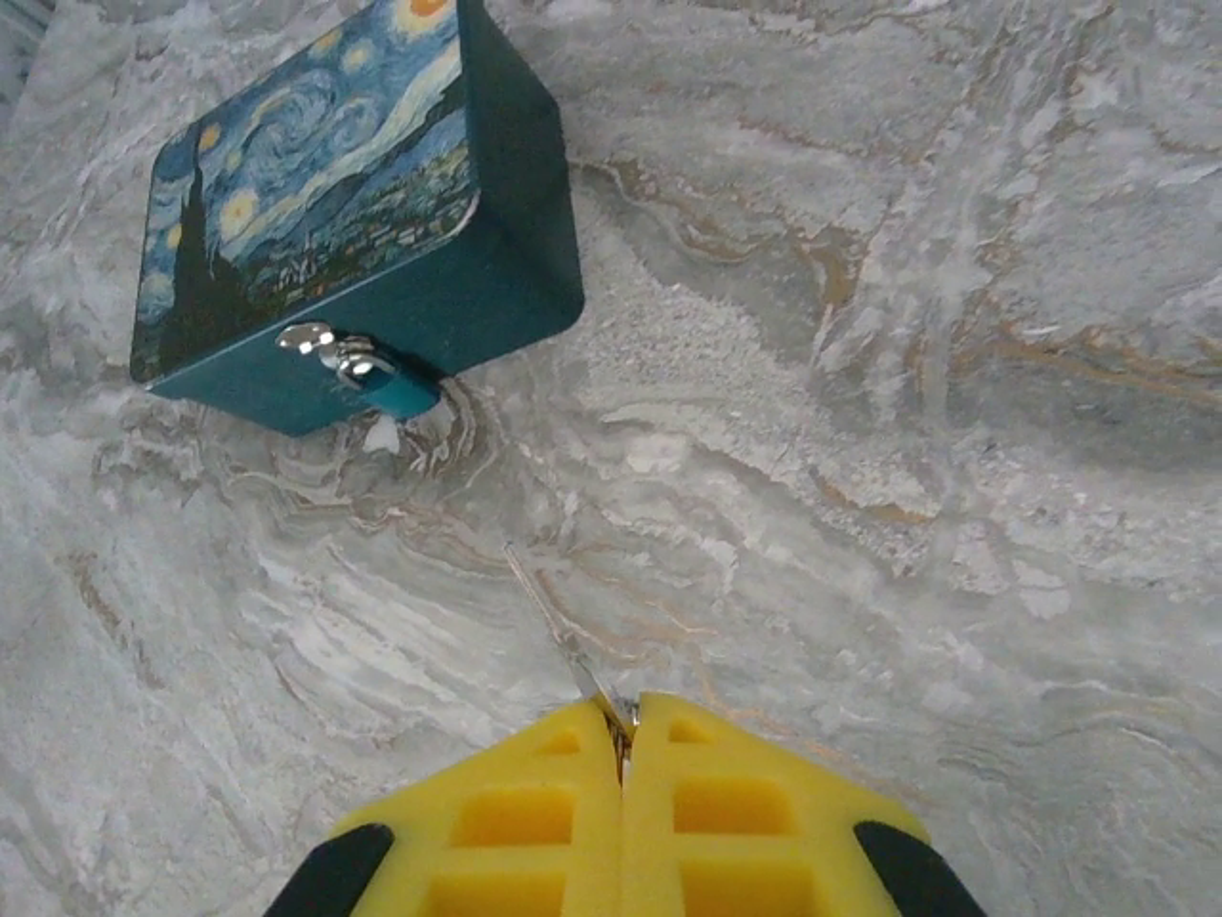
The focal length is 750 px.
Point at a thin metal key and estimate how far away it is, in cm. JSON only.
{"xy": [573, 654], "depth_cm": 25.0}
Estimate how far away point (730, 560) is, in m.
0.242
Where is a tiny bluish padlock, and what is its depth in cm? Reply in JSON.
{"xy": [398, 390], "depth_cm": 30.0}
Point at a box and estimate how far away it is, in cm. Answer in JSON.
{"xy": [325, 182], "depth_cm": 27.0}
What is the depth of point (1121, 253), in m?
0.213
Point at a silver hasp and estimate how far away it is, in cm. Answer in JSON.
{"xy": [314, 346], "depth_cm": 27.1}
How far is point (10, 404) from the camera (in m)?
0.498
